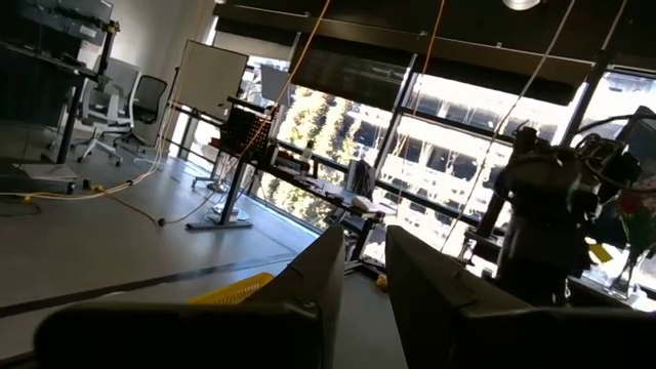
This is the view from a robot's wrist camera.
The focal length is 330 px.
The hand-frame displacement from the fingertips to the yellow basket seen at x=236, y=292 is 13.4 centimeters left, 21.7 centimeters down and 25.8 centimeters forward.
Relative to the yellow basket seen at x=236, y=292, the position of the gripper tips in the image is higher.
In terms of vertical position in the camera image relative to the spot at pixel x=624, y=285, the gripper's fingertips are further up.
